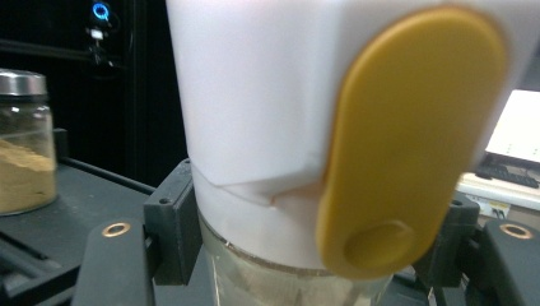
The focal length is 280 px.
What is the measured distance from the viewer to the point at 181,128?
151.7 cm

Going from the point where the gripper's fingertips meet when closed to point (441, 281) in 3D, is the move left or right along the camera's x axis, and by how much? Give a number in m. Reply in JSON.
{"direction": "right", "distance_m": 0.041}

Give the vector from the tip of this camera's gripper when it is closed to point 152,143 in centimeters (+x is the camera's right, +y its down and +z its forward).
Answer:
(-60.3, -6.4, 129.1)

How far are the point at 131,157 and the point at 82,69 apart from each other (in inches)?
17.36

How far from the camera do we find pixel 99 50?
1160 mm

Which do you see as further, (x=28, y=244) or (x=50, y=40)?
(x=50, y=40)

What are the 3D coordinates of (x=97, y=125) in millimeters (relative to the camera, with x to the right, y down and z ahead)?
(-783, -131, 1254)

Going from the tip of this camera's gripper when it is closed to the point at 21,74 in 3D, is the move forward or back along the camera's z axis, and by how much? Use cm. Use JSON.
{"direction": "forward", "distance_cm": 8.1}

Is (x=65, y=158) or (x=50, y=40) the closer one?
(x=65, y=158)

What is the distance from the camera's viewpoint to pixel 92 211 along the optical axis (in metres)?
0.23

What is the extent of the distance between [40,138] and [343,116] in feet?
0.80

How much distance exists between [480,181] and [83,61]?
1.77 metres

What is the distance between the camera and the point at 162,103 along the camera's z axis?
4.593ft

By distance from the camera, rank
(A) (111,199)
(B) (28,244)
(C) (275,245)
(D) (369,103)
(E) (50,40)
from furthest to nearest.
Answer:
1. (E) (50,40)
2. (A) (111,199)
3. (B) (28,244)
4. (C) (275,245)
5. (D) (369,103)

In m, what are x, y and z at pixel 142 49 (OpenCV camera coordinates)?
(-0.577, -0.478, 1.250)

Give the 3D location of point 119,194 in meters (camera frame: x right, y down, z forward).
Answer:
(-0.145, 0.039, 0.266)

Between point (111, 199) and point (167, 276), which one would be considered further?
point (111, 199)

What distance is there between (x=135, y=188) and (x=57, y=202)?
64 millimetres

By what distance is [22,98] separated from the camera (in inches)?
7.64

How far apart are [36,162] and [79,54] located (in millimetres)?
1164

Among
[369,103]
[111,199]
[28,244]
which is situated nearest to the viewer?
[369,103]

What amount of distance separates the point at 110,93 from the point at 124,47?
8.53 inches

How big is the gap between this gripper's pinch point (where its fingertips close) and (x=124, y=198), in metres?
0.21

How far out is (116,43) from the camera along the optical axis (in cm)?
120.4

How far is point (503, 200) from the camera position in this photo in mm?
1076

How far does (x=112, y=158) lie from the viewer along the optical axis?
4.364ft

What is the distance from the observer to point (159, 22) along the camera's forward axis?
1285 mm
